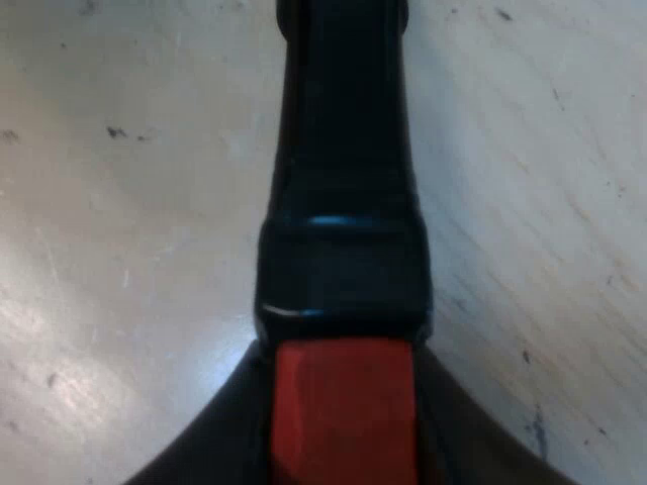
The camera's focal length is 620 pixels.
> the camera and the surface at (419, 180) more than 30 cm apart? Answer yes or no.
No
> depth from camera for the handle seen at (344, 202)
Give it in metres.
Estimated at 0.096 m.
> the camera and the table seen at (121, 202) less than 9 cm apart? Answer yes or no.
No
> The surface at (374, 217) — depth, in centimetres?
I'd say 9.5 cm.
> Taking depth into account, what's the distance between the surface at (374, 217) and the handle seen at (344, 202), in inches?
It's about 0.2 in.
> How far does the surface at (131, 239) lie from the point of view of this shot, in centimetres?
Roughly 14.8 cm.
